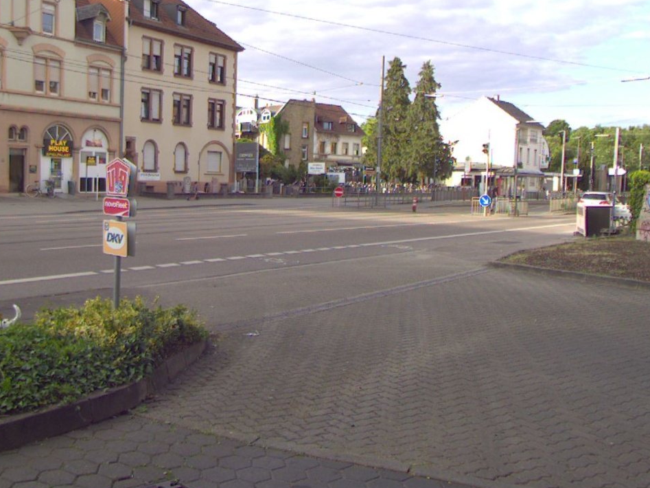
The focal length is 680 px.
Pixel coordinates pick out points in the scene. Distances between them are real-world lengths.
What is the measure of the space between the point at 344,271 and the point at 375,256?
3.13 meters

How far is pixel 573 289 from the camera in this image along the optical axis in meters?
11.0

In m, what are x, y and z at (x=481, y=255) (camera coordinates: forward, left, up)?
(15.53, -3.30, -0.22)

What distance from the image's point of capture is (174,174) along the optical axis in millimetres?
47759

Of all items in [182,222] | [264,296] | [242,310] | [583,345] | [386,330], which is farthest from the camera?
[182,222]

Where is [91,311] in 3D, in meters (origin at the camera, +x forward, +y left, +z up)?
(5.94, 2.12, -0.60)

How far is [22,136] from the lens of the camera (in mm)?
36581

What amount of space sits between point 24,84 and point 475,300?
33745 mm

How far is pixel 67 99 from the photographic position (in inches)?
1530

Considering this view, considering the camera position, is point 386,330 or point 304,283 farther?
point 304,283

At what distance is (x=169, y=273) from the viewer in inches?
475

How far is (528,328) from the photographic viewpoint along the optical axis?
8229mm

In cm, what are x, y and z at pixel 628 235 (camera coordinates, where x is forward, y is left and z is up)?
(2000, -801, 27)

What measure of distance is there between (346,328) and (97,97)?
122 ft

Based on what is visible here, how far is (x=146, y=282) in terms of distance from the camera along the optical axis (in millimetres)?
10876

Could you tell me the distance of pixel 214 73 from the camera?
50708mm

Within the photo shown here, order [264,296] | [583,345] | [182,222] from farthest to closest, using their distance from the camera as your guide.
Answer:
[182,222], [264,296], [583,345]

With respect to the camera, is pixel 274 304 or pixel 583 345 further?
pixel 274 304

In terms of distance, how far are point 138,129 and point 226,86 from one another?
10.2 m

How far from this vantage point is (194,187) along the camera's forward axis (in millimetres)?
45187

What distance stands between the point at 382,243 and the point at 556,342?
11.6 meters

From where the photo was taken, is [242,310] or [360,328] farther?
[242,310]

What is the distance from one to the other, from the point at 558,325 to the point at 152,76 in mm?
41014
